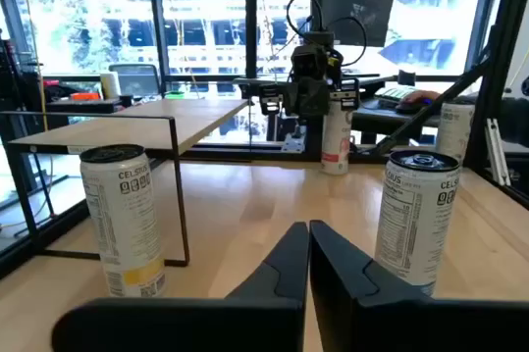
Q: Could you work out how far sideways the hand needs to shift to line up with the lid at (110, 154)? Reply in plain English.
A: 159 millimeters to the left to line up with the lid at (110, 154).
Q: From the tips of the fingers, how far forward along the approach axis is the lid at (110, 154)? Reply in plain English.
A: Looks like 180 millimeters.
